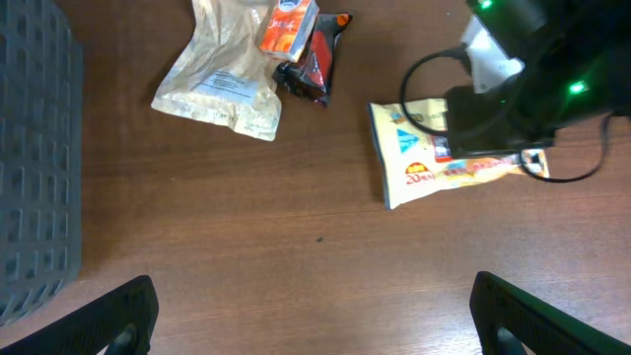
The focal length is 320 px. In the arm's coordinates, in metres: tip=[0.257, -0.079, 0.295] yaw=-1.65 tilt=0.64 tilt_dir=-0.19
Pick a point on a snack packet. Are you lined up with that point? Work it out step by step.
Snack packet: at (421, 171)
Where the gripper would land if it went straight down: (295, 248)
Gap right in the image ≈ 0.151 m
Gap up in the image ≈ 0.094 m
Image right, in the arm's axes = (cos(yaw), sin(yaw)) = (cos(-1.65), sin(-1.65)) = (-0.079, -0.997)
Image up, in the arm's axes = (-sin(yaw), cos(yaw)) = (0.997, -0.079)
Move = gap right × image right + gap up × image up = 0.151 × (-0.079, -0.997) + 0.094 × (0.997, -0.079) = (0.082, -0.158) m
Goal = tip + move = (0.257, -0.079) + (0.082, -0.158) = (0.339, -0.237) m
Distance to move = √(0.082² + (-0.158)²) = 0.178 m
Lined up (within 0.02 m)? 0.178 ≥ 0.02, so no
